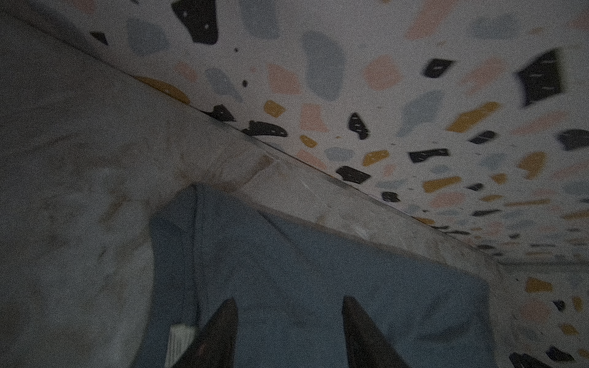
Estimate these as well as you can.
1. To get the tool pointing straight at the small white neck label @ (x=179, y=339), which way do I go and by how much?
Left by 84 millimetres, down by 75 millimetres
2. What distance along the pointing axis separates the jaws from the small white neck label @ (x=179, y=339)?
Roughly 33 millimetres
